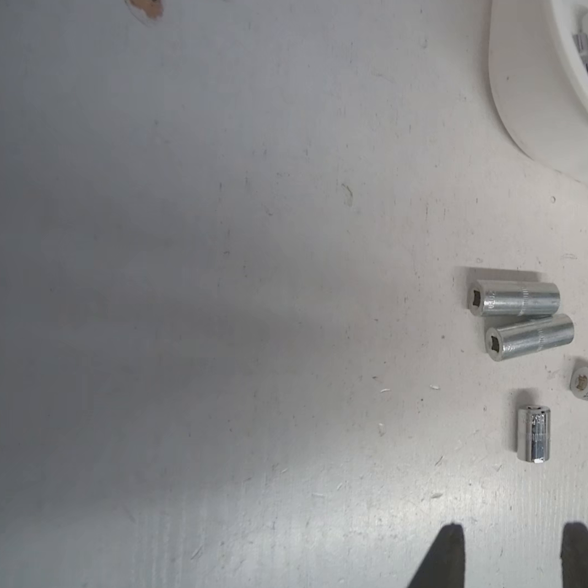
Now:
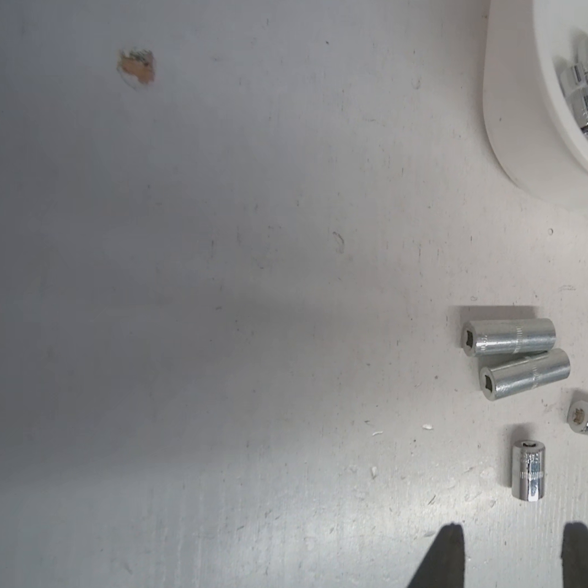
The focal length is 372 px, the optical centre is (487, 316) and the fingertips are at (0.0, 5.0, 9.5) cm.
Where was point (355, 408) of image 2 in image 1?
[363, 363]
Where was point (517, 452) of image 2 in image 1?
[523, 414]
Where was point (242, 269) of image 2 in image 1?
[249, 213]
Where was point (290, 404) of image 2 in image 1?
[298, 356]
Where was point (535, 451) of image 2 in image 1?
[540, 413]
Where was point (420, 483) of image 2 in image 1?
[427, 443]
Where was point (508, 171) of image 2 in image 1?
[513, 134]
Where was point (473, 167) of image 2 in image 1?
[478, 130]
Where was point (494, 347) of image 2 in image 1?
[501, 307]
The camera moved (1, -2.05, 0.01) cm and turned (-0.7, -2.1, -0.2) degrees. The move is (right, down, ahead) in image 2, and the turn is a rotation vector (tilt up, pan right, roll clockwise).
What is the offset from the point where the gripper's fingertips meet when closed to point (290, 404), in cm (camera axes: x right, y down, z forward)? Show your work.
Same point in image 1: (298, 356)
Lens distortion: small
Without the rotation = (298, 356) rotated by (0.7, 2.1, 0.2) degrees = (315, 350)
Parallax in y = 350 − 404 = -54 px
Pixels from centre = 350 − 316 = 34 px
Depth = (focal length × move down − pixels from centre × move ahead) ÷ parallax = (372 × (-2.05) − 34 × 0.01) ÷ (-54) = (-762.6 − 0.34) ÷ (-54) = -762.94 ÷ (-54) = 14.1 cm
Right of the camera ≈ -7.6 cm
Down from the camera ≈ 3.1 cm
From the fingertips = (right, down, depth) − fingertips = (-7.6, 3.1, 14.1) − (0.0, 5.0, 9.5) = (-7.6, -1.9, 4.6) cm
Between the fingers? no
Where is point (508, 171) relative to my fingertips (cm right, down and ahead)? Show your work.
Same point in image 1: (513, 134)
Lens distortion: small
Without the rotation = (513, 134) rotated by (0.7, 2.1, 0.2) degrees = (528, 128)
Parallax in y = 128 − 171 = -43 px
Pixels from centre = 128 − 316 = -188 px
Depth = (focal length × move down − pixels from centre × move ahead) ÷ parallax = (372 × (-2.05) − (-188) × 0.01) ÷ (-43) = (-762.6 − (-1.88)) ÷ (-43) = -760.72 ÷ (-43) = 17.7 cm
Right of the camera ≈ 1.0 cm
Down from the camera ≈ -6.5 cm
From the fingertips = (right, down, depth) − fingertips = (1.0, -6.5, 17.7) − (0.0, 5.0, 9.5) = (1.0, -11.5, 8.2) cm
Between the fingers? no
